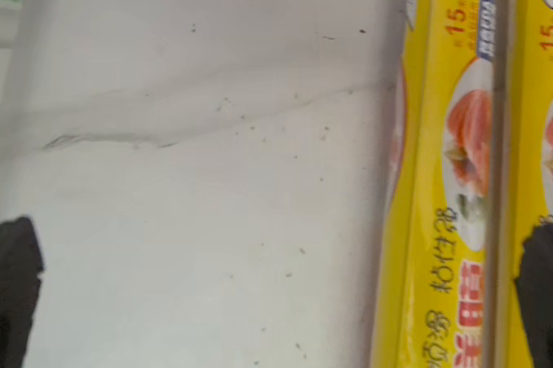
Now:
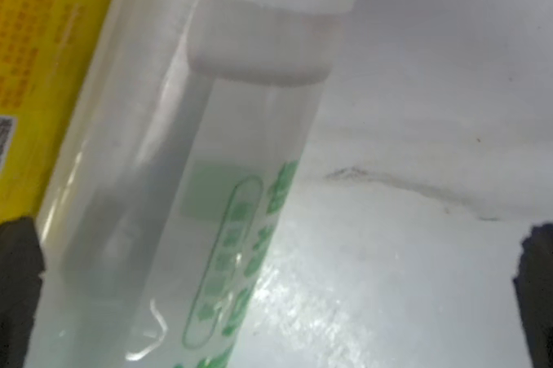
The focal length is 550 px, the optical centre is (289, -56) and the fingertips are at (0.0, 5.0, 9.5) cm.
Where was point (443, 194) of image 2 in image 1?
[131, 137]
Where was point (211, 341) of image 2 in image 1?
out of view
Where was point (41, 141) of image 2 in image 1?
out of view
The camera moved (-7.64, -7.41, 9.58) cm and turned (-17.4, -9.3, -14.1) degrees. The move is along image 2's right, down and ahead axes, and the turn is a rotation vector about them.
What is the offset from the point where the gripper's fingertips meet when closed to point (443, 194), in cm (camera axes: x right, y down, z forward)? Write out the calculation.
Match in image 1: (131, 137)
Lens distortion: small
Without the rotation = (131, 137) rotated by (17.4, 9.3, 14.1) degrees = (210, -69)
Shift in y = -69 − 194 = -263 px
Pixels from centre = -69 − (-56) = -13 px
Depth = (focal length × move down − pixels from centre × move ahead) / shift = (550 × (-7.41) − (-13) × 9.58) / (-263) = (-4075.5 − (-124.54)) / (-263) = -3950.96 / (-263) = 15.0 cm
Right of the camera ≈ 4.2 cm
Down from the camera ≈ 6.5 cm
From the fingertips = (right, down, depth) − fingertips = (4.2, 6.5, 15.0) − (0.0, 5.0, 9.5) = (4.2, 1.5, 5.5) cm
Between the fingers? no
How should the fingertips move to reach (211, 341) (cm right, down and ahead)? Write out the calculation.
Match in image 1: out of view, so can't triangulate
Estimated depth ≈ 10.3 cm
Right of the camera ≈ -1.5 cm
Down from the camera ≈ 7.0 cm
From the fingertips = (right, down, depth) − fingertips = (-1.5, 7.0, 10.3) − (0.0, 5.0, 9.5) = (-1.5, 2.0, 0.8) cm
Between the fingers? no
